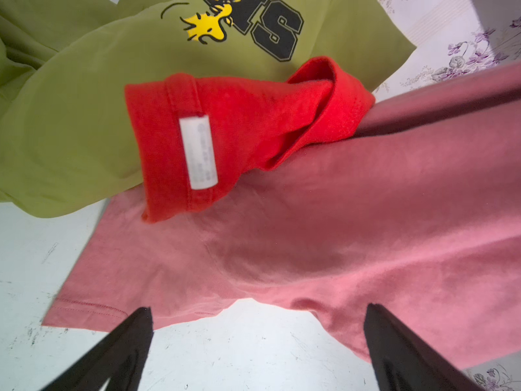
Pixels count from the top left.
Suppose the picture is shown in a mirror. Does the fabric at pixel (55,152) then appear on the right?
yes
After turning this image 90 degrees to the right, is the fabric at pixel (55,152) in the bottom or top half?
top
